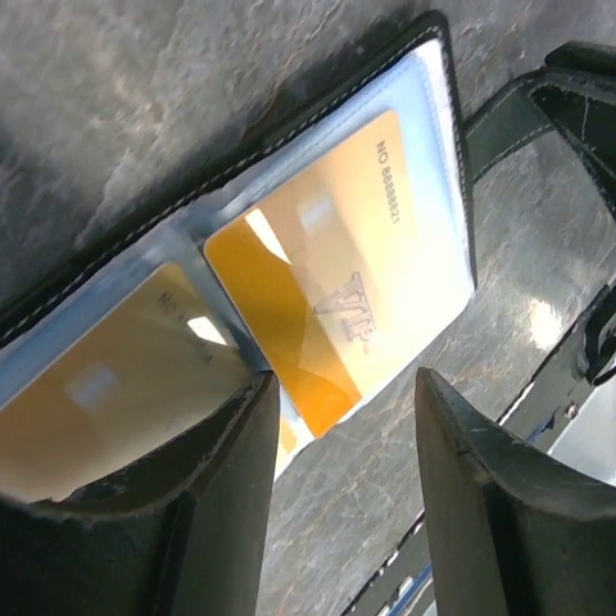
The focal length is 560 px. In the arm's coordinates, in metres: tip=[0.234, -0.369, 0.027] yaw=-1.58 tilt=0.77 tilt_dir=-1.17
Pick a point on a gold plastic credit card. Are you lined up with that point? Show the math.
Gold plastic credit card: pixel (338, 282)
Spot straight below the gripper: (325, 365)
Offset right in the picture ≈ 0.005 m
Offset up in the picture ≈ 0.025 m
Picture right, in the arm's axes = (cos(yaw), sin(yaw)) = (cos(-1.58), sin(-1.58)) = (-0.009, -1.000)
Picture up, in the arm's axes = (-sin(yaw), cos(yaw)) = (1.000, -0.009)
Move = offset right × picture right + offset up × picture up = 0.005 × (-0.009, -1.000) + 0.025 × (1.000, -0.009) = (0.025, -0.005) m
Goal = tip + move = (0.234, -0.369) + (0.025, -0.005) = (0.259, -0.374) m
Length of the move = √(0.025² + (-0.005)²) = 0.025 m
Lined up (within 0.02 m)? 0.025 ≥ 0.02, so no
